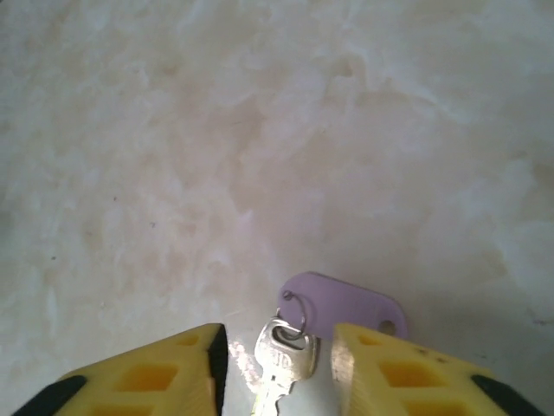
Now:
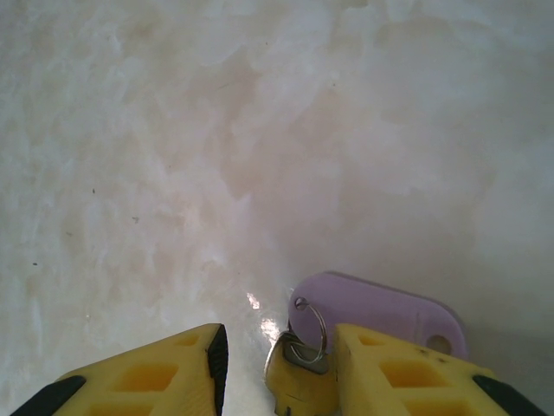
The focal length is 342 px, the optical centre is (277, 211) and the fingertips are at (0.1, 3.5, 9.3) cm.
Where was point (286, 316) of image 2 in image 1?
[276, 305]
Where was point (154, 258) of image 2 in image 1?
[167, 258]
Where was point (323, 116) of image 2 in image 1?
[314, 155]
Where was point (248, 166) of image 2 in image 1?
[252, 189]
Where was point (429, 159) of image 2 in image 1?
[389, 194]
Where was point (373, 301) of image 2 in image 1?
[343, 295]
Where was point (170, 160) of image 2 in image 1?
[186, 178]
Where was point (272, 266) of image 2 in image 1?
[267, 267]
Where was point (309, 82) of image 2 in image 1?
[304, 128]
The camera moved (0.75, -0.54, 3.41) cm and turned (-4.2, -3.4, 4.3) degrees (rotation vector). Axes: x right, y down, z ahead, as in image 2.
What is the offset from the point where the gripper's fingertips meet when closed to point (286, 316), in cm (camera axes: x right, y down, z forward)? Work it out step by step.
Match in image 1: (276, 305)
Lens distortion: small
With the camera's turn undone = (276, 305) rotated by (4.2, 3.4, -4.3) degrees = (302, 278)
Shift in y = 278 - 316 = -38 px
Pixels from centre = 278 - 211 = 67 px
Depth = (focal length * move down - pixels from centre * move ahead) / shift = (342 * (-0.54) - 67 * 3.41) / (-38) = (-184.68 - 228.47) / (-38) = -413.15 / (-38) = 10.9 cm
Right of the camera = (x - centre x) * depth / focal length = (286 - 277) * 10.9 / 342 = 0.3 cm
Down from the camera = (y - centre y) * depth / focal length = (316 - 211) * 10.9 / 342 = 3.3 cm
From the fingertips = (right, down, depth) - fingertips = (0.3, 3.3, 10.9) - (0.1, 3.5, 9.3) = (0.2, -0.2, 1.6) cm
If I closed now, would that point be between the fingertips? maybe
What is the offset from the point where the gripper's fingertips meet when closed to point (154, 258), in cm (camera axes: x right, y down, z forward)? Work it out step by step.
Match in image 1: (167, 258)
Lens distortion: small
With the camera's turn undone = (167, 258) rotated by (4.2, 3.4, -4.3) degrees = (193, 239)
Shift in x = 193 - 154 = 39 px
Pixels from centre = 193 - 277 = -84 px
Depth = (focal length * move right - pixels from centre * move ahead) / shift = (342 * 0.75 - (-84) * 3.41) / 39 = (256.5 - (-286.44)) / 39 = 542.94 / 39 = 13.9 cm
Right of the camera = (x - centre x) * depth / focal length = (154 - 277) * 13.9 / 342 = -5.0 cm
Down from the camera = (y - centre y) * depth / focal length = (258 - 211) * 13.9 / 342 = 1.9 cm
From the fingertips = (right, down, depth) - fingertips = (-5.0, 1.9, 13.9) - (0.1, 3.5, 9.3) = (-5.1, -1.6, 4.6) cm
If I closed now, would that point be between the fingertips? no
